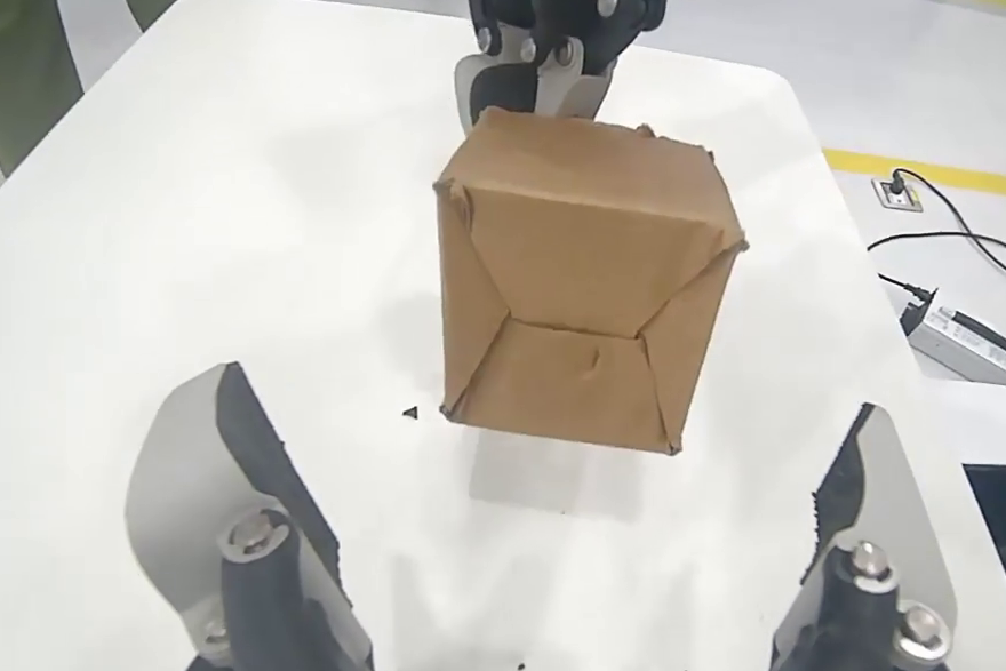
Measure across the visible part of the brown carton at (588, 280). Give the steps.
Real span ≈ 7.6 cm
Opposite edges: (442, 263), (720, 297)
Span in pixels = √((720 - 442)² + (297 - 263)²) = 280 px
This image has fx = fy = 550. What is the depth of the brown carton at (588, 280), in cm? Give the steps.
Distance = focal length × real span / span in pixels = 550 × 7.6 / 280 = 14.9 cm
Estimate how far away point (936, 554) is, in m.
0.088
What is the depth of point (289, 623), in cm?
6.4
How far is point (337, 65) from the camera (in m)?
0.449
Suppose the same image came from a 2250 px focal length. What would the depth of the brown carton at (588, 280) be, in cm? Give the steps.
Distance = focal length × real span / span in pixels = 2250 × 7.6 / 280 = 61.1 cm
